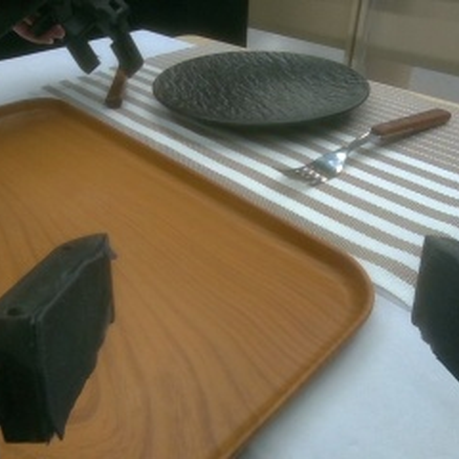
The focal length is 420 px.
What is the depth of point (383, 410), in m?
0.167
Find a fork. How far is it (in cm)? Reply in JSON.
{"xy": [322, 169], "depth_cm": 31.5}
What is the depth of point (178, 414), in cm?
16.4
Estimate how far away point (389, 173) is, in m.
0.311
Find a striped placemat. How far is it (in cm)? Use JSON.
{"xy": [429, 186], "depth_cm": 29.7}
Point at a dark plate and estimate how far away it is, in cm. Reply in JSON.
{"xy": [243, 88], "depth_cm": 42.5}
